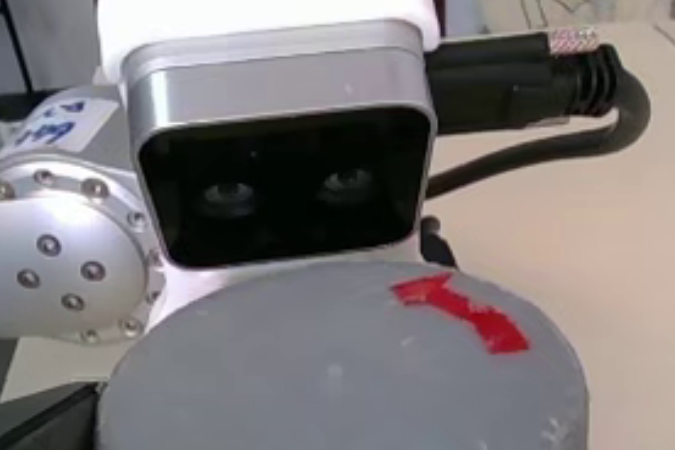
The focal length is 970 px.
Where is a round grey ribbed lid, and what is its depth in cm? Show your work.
Pixel: (343, 443)
Edge pixels: (99, 445), (585, 445)
Span in pixels = 585 - 99 = 486 px
True span: about 4.4 cm
Depth = focal length * true span / span in pixels = 970 * 4.4 / 486 = 8.8 cm
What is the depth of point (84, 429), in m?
0.09
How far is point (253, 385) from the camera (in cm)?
9.4
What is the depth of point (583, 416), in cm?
8.9
